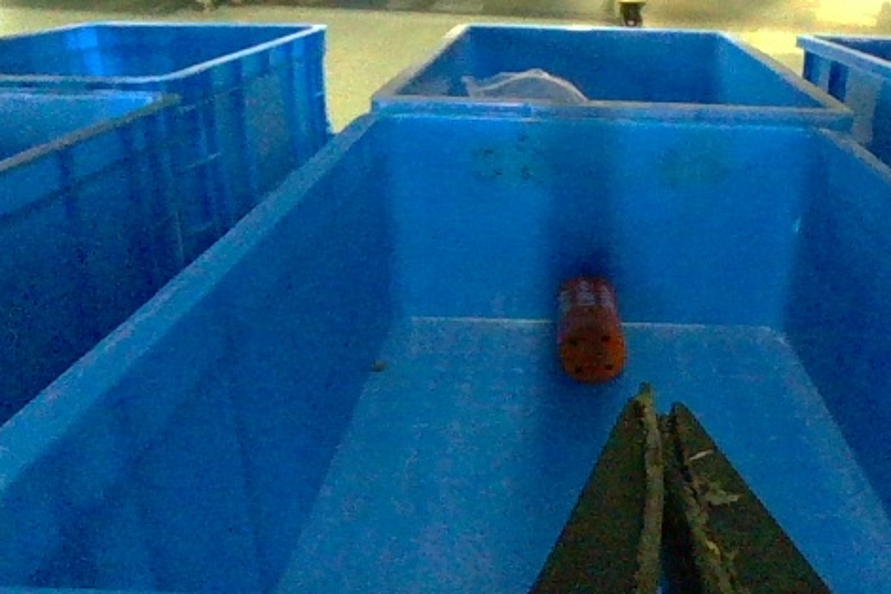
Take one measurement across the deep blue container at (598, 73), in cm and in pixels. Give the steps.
True size ~ 33.8 cm
Opposite edges: (413, 66), (801, 81)
Apparent size = sqrt((801 - 413)**2 + (81 - 66)**2) = 388 px
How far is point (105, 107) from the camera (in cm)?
55.3
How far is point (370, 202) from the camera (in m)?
0.489
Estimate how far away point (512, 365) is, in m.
0.521
